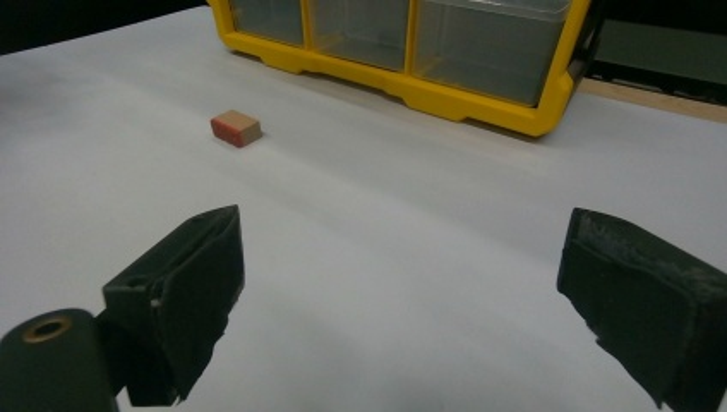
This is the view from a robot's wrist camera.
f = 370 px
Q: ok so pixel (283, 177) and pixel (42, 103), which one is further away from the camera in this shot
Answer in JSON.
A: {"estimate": "pixel (42, 103)"}
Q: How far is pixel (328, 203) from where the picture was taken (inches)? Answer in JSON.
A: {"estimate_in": 9.9}
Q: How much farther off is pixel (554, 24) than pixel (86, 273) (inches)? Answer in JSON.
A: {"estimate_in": 1.9}
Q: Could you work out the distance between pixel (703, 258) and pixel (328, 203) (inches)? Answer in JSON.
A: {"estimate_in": 8.9}
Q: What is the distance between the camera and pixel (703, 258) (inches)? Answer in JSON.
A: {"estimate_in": 8.4}
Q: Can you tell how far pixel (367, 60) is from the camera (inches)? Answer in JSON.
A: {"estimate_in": 14.3}
